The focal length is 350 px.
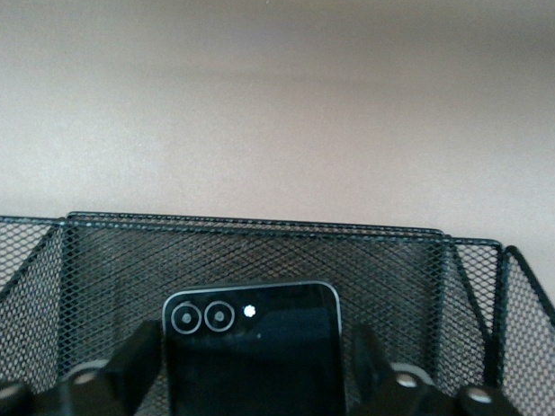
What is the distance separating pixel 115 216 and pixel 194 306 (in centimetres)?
11.8

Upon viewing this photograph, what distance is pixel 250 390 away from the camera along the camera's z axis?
0.451 feet

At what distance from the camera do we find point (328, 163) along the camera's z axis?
0.227m

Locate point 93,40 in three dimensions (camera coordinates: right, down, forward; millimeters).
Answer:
(-120, -109, 226)

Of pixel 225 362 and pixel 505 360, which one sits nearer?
pixel 225 362

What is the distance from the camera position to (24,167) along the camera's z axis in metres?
0.227

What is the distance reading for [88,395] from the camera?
101 millimetres

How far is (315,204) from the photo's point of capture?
0.227 m

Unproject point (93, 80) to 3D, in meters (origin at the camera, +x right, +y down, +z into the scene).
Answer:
(-0.119, -0.083, 0.226)

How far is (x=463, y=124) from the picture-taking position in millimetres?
227

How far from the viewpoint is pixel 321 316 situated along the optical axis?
5.62 inches

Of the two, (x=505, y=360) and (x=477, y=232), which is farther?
(x=477, y=232)

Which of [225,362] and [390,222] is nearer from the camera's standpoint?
[225,362]

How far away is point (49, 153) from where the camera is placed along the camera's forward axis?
0.227 meters

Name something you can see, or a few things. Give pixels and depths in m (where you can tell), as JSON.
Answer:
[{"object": "mesh basket", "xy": [263, 237]}, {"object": "black phone", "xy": [252, 349], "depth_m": 0.139}]

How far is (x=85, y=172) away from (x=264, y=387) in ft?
0.578

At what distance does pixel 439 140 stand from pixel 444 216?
5.0cm

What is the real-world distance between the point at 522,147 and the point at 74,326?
31.8cm
